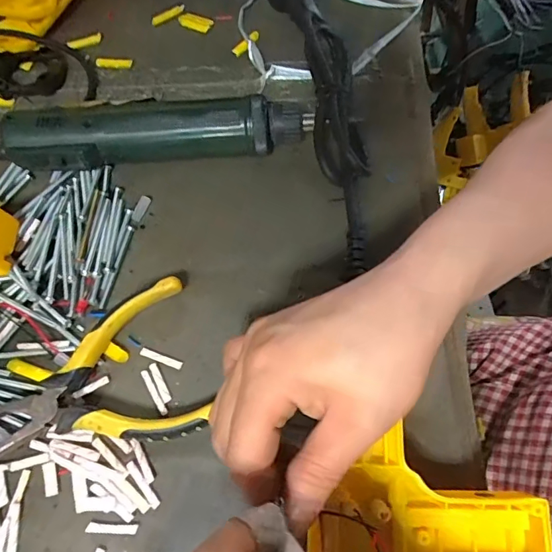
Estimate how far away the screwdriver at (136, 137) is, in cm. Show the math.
Edge pixels: (1, 143), (313, 122)
Actual span across the line of sight ≈ 22.8 cm
Apparent span = √((313 − 1)² + (143 − 122)²) = 313 px
Focal length ≈ 440 px
Depth = focal length × actual span ÷ apparent span = 440 × 22.8 ÷ 313 = 32.1 cm
